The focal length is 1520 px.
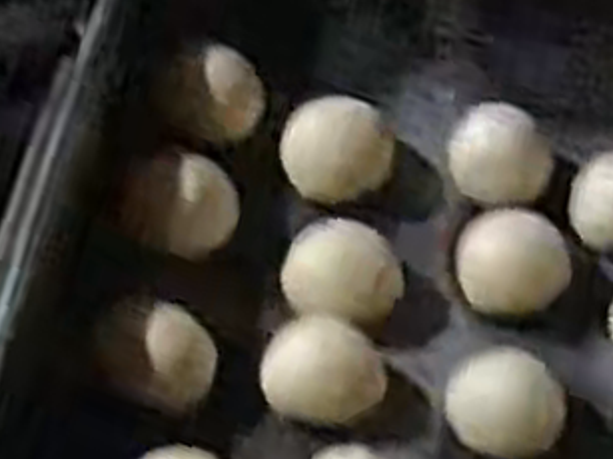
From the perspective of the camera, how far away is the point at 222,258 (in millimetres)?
659

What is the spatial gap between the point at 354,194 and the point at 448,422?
0.410ft

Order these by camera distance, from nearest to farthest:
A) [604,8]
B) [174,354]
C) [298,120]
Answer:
[174,354]
[298,120]
[604,8]

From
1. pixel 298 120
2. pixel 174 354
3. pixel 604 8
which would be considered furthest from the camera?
pixel 604 8

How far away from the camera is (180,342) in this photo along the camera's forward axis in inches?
24.56

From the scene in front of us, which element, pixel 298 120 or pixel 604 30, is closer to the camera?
pixel 298 120

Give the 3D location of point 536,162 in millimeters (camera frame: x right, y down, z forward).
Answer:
(104, -30, 689)

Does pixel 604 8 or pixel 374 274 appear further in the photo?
pixel 604 8

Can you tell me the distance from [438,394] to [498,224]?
0.289ft

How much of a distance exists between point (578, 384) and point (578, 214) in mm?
84

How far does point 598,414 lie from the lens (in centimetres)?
63.0

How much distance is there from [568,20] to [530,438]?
11.30 inches

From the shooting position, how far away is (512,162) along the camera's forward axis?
0.692 m

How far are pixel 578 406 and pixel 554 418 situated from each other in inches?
0.61

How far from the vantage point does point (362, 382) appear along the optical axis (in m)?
0.624

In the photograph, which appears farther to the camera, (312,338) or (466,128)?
(466,128)

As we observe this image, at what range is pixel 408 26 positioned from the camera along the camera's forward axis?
2.734 feet

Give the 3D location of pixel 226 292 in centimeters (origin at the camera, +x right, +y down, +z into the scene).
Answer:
(-3.3, 2.6, 63.9)

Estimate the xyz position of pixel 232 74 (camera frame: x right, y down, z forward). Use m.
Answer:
(-0.033, -0.070, 0.696)

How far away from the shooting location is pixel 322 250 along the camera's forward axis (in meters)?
0.648

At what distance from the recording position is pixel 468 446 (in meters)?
0.621

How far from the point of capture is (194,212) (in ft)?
2.164

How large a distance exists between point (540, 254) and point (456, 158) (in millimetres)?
61
